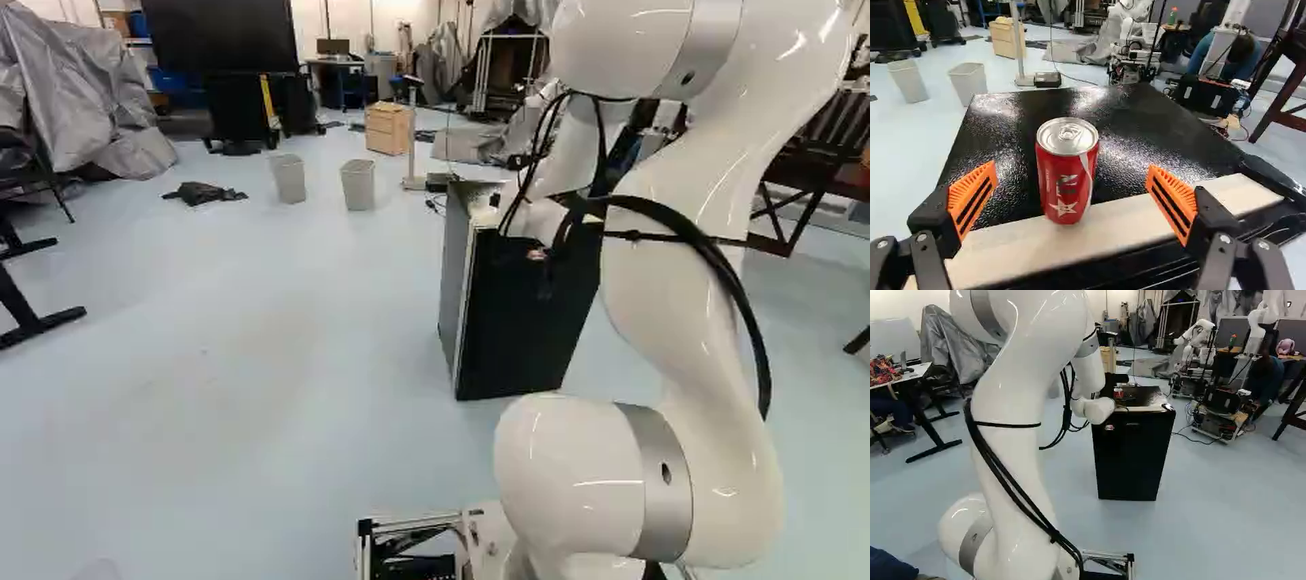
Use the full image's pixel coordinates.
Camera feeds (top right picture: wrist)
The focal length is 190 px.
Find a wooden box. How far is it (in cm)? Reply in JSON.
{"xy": [1004, 36], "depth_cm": 324.2}
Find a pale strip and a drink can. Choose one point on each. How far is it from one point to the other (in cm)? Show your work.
Pale strip: pixel (1009, 247), depth ≈ 19.4 cm
Drink can: pixel (1057, 184), depth ≈ 17.5 cm
Difference in the image plane ≈ 8.7 cm
Depth difference = 19.4 - 17.5 = 1.9 cm
Straight-line distance = sqrt(difference in the image plane^2 + depth difference^2) = sqrt(8.7^2 + 1.9^2) = 8.9 cm
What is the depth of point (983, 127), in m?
0.36
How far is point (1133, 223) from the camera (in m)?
0.21
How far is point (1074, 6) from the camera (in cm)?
555.8
